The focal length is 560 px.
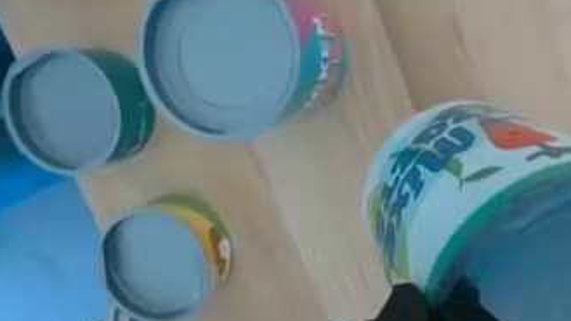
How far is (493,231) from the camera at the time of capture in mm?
91

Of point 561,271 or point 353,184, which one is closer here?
point 561,271

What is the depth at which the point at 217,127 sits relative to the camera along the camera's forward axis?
9.06 inches

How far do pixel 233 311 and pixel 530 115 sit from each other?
20.7 centimetres

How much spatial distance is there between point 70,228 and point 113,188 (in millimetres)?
1107

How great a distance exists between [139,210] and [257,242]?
6.5 cm

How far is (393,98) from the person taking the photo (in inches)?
11.09

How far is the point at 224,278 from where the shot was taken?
12.74 inches

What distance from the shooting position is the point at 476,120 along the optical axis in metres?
0.127

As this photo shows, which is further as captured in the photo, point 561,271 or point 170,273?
point 170,273

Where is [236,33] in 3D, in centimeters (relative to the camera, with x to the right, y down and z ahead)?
(-1.7, -4.7, 22.1)

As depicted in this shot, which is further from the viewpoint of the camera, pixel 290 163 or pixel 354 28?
pixel 290 163

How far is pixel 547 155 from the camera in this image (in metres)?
0.097

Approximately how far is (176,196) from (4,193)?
674 millimetres

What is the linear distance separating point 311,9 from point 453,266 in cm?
17.9

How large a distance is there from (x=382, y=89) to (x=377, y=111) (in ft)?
0.038

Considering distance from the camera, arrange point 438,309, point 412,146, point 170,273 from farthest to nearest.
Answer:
point 170,273 > point 412,146 > point 438,309

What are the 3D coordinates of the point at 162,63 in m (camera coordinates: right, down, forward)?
(-0.046, -0.037, 0.231)

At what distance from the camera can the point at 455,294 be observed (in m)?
0.090

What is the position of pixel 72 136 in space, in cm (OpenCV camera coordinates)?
(-10.8, -1.2, 31.6)

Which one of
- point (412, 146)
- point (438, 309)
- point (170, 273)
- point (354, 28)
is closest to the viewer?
point (438, 309)

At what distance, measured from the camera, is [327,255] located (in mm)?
309

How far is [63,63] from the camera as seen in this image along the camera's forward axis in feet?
1.003
